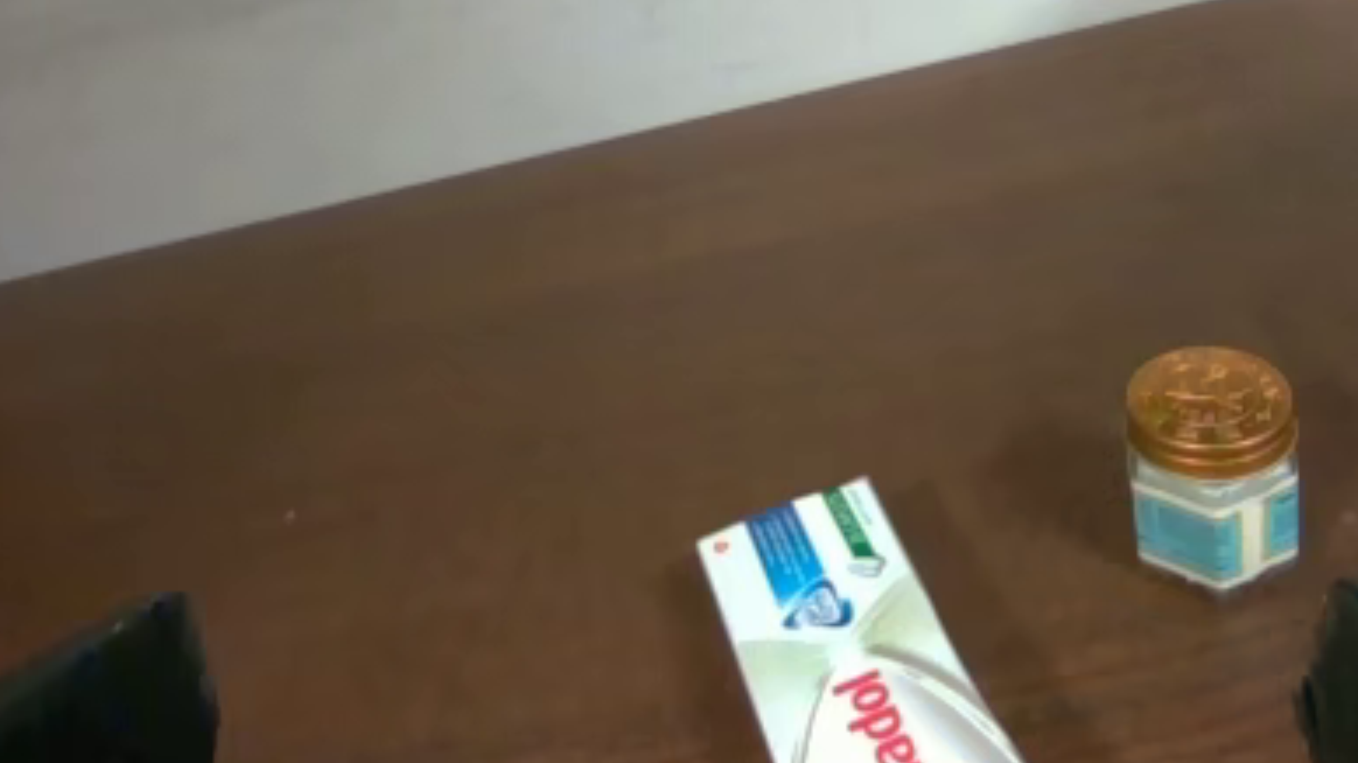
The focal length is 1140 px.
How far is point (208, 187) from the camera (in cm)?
66.4
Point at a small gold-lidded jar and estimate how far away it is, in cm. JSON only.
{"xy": [1205, 397], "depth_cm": 27.7}
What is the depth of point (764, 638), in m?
0.280
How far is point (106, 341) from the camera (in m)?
0.583
